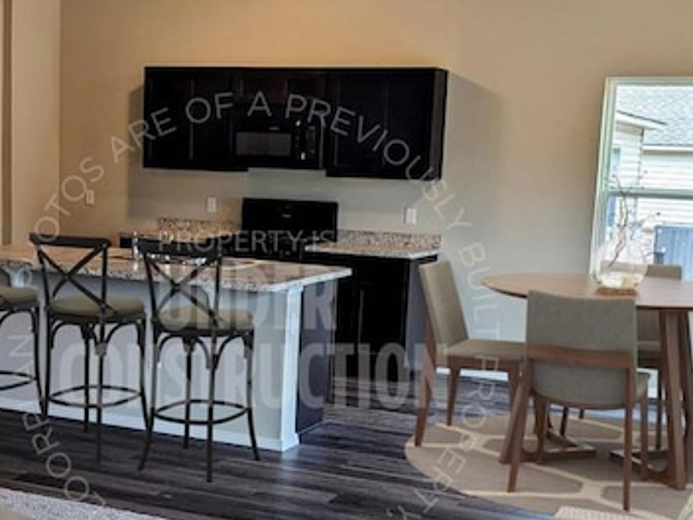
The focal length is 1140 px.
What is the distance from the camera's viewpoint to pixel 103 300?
17.5 ft

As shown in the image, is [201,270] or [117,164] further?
[117,164]

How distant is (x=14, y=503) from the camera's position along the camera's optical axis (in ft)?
14.9

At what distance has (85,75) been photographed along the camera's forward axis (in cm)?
884

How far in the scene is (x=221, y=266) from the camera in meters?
5.51

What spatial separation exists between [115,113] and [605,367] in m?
5.05

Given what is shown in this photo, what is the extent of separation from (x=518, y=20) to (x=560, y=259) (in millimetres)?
1583

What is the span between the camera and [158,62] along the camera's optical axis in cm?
861

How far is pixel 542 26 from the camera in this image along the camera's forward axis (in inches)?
301

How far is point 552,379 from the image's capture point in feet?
16.7

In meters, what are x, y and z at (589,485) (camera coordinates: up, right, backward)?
(-1.04, 1.12, -5.30)

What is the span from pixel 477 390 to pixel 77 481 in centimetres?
332

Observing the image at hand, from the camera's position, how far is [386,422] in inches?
251

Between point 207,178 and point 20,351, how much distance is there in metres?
2.74

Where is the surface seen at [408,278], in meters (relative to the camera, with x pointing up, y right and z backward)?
(-0.13, 0.40, -7.52)

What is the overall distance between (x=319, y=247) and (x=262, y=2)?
1.84 m

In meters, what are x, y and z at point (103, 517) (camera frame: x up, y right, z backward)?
(-1.02, -0.97, -4.42)

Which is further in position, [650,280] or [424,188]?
[424,188]

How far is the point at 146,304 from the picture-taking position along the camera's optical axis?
19.3 feet

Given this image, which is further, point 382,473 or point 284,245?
point 284,245

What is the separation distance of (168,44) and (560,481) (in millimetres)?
4790
